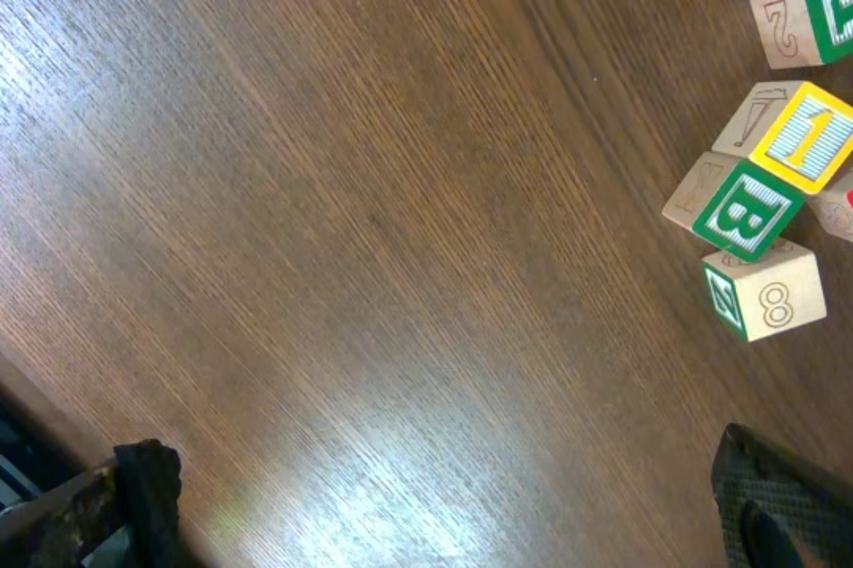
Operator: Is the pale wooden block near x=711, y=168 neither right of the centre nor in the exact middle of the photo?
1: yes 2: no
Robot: 2
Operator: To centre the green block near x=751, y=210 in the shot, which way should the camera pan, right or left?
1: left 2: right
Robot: 2
